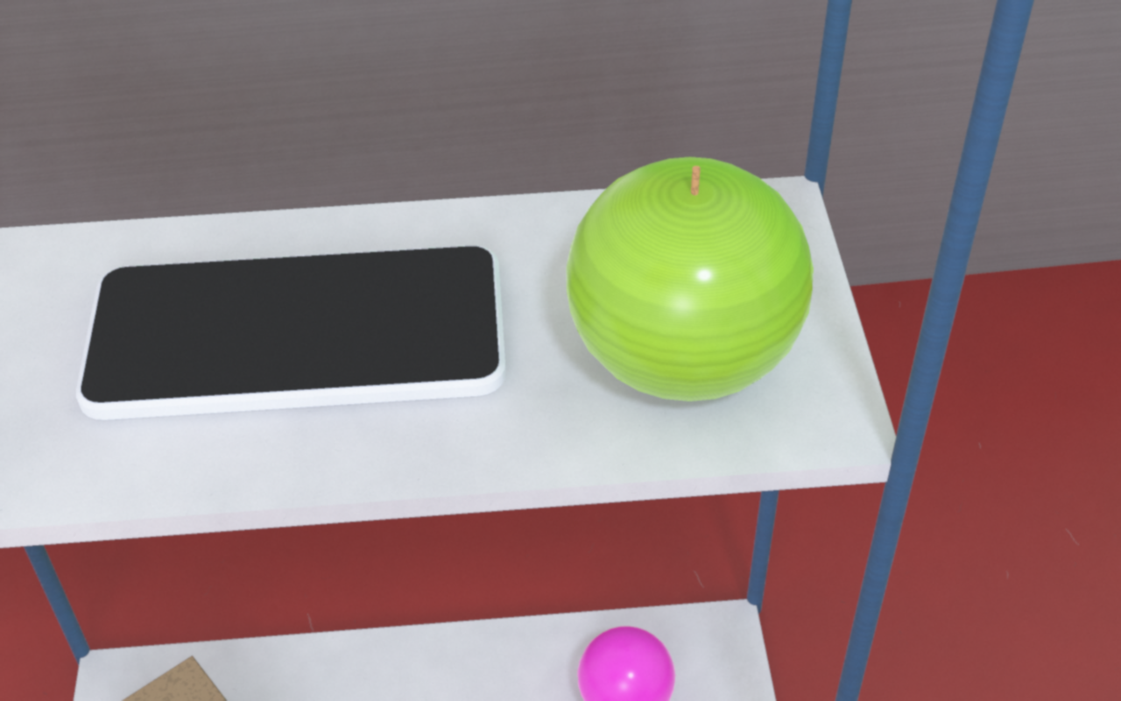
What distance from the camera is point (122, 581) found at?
856 mm

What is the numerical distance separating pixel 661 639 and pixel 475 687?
4.10 inches

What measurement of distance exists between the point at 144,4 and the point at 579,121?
253 mm

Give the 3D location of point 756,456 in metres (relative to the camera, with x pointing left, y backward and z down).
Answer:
(-0.066, -0.509, 0.036)

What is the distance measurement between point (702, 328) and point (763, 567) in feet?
1.16

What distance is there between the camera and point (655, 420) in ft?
1.71

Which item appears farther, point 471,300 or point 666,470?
point 471,300

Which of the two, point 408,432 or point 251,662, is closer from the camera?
point 408,432

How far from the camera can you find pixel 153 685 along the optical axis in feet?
2.45

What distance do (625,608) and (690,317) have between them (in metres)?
0.40

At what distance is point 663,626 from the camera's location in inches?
32.25

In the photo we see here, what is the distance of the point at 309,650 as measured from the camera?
81.2 centimetres

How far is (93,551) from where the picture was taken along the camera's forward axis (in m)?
0.87

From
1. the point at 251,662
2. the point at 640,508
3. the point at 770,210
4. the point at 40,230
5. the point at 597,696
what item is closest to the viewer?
the point at 770,210

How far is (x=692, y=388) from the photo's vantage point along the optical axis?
19.44 inches

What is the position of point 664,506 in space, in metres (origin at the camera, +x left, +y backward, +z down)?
(-0.061, -0.888, 0.093)

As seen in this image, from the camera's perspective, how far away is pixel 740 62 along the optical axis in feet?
2.85
